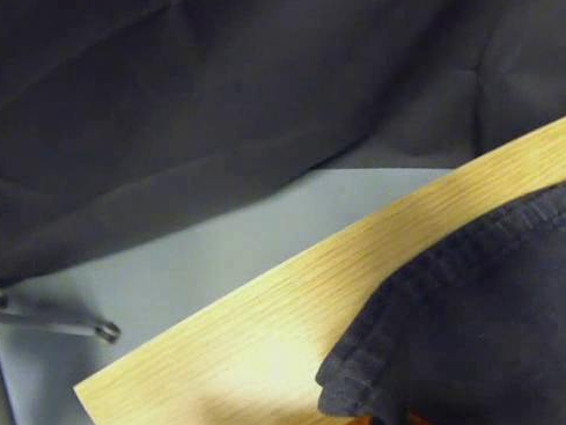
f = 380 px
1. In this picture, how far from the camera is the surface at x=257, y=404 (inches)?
approx. 6.1 inches
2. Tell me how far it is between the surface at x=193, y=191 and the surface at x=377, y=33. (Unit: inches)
approx. 21.7 inches
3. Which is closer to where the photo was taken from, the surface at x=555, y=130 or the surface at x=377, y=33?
the surface at x=555, y=130
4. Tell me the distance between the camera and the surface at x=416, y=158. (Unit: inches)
approx. 35.7 inches
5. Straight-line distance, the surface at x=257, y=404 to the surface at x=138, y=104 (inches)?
approx. 20.9 inches
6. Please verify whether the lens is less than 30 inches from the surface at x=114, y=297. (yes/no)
no
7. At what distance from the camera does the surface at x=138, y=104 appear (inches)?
approx. 21.1 inches
